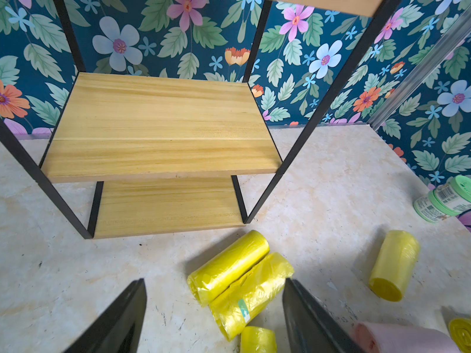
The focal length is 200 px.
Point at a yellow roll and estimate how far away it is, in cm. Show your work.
Position in the image: (391, 274)
Endpoints: (382, 298), (407, 232)
Span in the image = sqrt((407 - 382)^2 + (298 - 232)^2) = 71 px
Physical span: about 13.9 cm
Distance = focal length * physical span / span in the image = 200 * 13.9 / 71 = 39.2 cm
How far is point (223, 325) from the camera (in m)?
0.267
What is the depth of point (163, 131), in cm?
27.4
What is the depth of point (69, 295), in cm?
29.5
